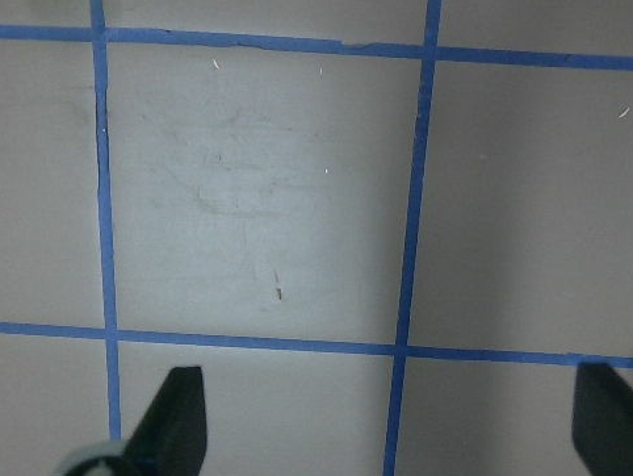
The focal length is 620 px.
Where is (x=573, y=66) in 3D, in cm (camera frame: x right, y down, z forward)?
(18.6, -12.4, 43.5)

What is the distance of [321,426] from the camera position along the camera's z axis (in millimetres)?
531

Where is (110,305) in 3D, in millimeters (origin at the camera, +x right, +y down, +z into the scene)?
(-167, 55, 508)

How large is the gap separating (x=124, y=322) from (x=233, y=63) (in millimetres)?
228

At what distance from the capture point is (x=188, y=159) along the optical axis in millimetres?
469

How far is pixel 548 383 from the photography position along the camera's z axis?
1.671ft

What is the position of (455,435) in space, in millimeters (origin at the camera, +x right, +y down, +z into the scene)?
(120, 171, 528)

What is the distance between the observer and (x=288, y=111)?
455 millimetres

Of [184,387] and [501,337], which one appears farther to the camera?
[501,337]

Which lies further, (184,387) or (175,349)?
(175,349)

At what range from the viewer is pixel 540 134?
17.73 inches

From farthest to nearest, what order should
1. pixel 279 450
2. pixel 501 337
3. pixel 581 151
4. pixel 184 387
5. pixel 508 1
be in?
pixel 279 450
pixel 501 337
pixel 581 151
pixel 508 1
pixel 184 387

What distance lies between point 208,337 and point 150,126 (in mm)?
175

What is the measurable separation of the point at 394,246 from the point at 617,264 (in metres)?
0.178

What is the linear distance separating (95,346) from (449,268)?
29.8cm

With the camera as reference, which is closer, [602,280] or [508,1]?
[508,1]

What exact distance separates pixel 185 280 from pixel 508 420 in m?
0.296

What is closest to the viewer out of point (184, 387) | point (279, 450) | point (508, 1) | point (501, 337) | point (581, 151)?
point (184, 387)

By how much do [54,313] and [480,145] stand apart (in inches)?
14.38

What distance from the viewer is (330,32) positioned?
437 millimetres

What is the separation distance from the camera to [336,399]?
52.3 centimetres

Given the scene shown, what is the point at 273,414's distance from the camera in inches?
20.87

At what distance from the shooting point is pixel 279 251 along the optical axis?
48.7cm
